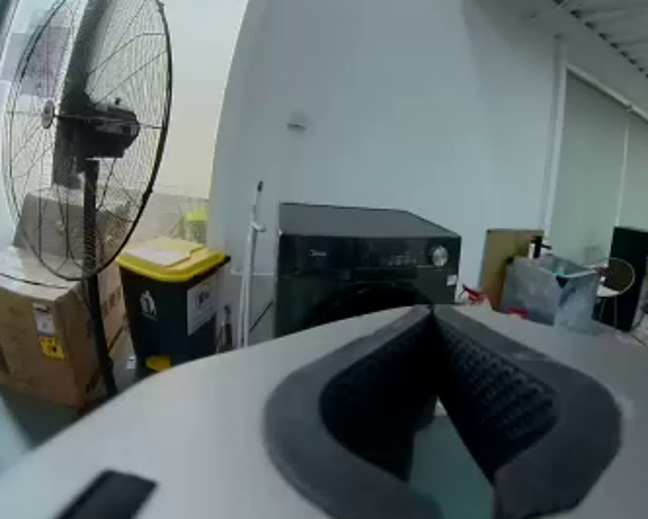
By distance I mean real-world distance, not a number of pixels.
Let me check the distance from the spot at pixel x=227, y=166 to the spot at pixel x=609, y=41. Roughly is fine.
3.4 m

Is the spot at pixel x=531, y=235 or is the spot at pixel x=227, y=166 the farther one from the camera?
the spot at pixel x=531, y=235

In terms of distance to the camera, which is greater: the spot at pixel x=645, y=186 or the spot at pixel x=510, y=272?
the spot at pixel x=645, y=186

